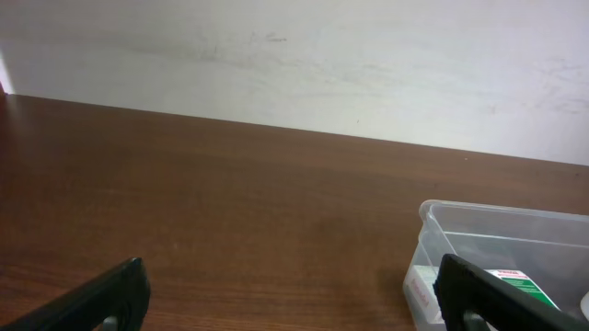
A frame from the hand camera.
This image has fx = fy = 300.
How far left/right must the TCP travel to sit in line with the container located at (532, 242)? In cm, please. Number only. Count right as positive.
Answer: +24.0
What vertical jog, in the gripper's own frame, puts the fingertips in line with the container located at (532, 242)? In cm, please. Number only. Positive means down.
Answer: +12.9
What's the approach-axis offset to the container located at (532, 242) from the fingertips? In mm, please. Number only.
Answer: 165
